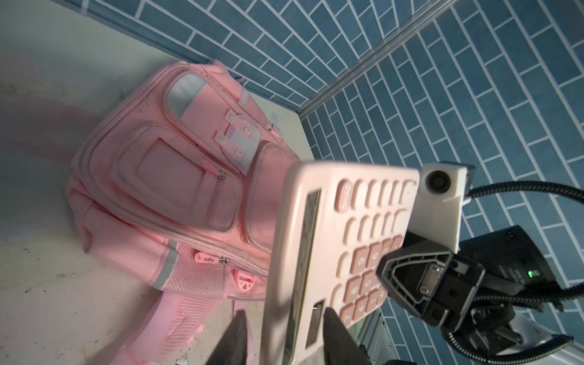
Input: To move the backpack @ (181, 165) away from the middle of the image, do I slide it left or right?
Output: left
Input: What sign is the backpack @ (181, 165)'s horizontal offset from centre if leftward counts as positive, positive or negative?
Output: positive
